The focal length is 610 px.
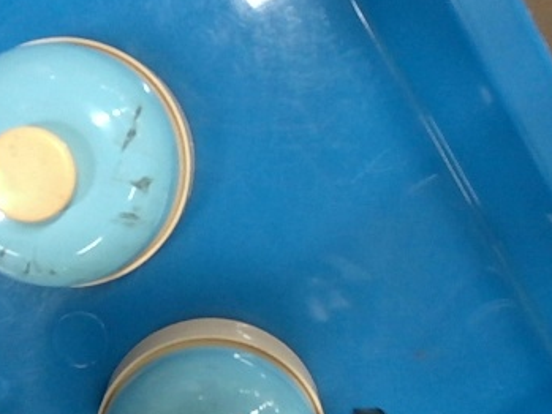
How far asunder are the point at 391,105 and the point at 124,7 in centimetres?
7.8

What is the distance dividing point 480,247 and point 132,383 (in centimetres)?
10.3

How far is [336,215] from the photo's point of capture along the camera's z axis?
176 mm

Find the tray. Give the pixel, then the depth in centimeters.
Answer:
[464,8], 14.2 centimeters

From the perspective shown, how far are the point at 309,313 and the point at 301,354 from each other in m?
0.013

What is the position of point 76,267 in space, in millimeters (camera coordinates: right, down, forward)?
(-46, 14, 139)

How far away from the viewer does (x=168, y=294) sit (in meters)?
0.175

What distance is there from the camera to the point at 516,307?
0.599 feet

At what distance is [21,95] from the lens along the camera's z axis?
130 mm

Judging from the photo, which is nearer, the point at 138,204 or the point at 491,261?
the point at 138,204

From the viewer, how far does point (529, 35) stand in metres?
0.144

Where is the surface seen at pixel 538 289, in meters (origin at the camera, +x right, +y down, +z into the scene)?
(0.071, 0.023, 0.175)

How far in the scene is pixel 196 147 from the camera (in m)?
0.170

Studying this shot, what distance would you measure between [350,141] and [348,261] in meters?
0.034

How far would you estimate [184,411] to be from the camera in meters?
0.146

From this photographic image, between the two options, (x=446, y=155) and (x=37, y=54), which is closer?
(x=37, y=54)

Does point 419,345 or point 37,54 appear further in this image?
point 419,345

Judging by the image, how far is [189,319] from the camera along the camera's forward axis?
17.6 centimetres
